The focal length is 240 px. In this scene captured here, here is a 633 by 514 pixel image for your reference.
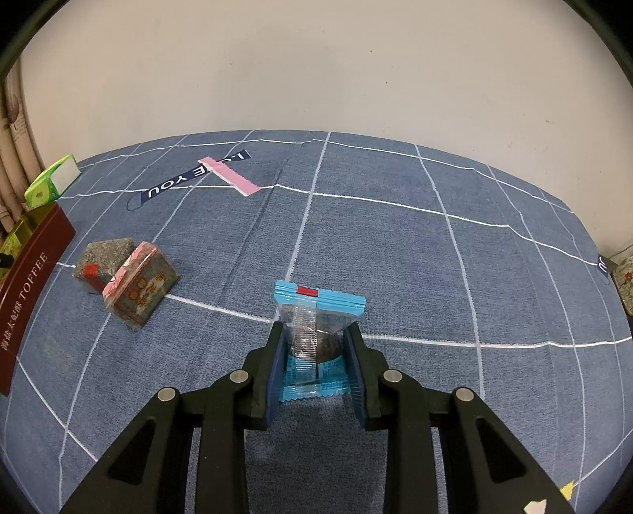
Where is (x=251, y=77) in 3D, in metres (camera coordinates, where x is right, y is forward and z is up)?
(-0.096, 0.271, 0.284)

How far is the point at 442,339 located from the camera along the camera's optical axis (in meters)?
0.128

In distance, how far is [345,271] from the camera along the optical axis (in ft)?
0.522

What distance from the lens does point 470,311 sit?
0.456ft

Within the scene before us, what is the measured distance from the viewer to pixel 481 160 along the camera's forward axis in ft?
0.972

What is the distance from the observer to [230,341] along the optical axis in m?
0.126

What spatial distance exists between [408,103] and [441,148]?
0.086m

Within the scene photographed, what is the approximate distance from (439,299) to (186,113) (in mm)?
458

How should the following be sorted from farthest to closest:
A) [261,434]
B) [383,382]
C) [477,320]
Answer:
[477,320] > [261,434] > [383,382]

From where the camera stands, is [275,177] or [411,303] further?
[275,177]

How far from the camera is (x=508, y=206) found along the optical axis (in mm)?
226

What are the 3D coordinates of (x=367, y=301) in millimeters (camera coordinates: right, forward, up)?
(31, 145, -20)

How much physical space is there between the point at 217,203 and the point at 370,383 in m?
0.197

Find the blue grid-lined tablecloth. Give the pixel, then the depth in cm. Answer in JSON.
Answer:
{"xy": [396, 252], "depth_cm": 17.0}

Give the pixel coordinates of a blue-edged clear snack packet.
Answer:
[317, 316]

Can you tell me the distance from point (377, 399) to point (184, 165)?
328 mm

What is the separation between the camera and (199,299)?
0.143 meters

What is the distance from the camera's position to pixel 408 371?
4.58 inches

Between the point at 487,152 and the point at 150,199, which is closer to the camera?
the point at 150,199
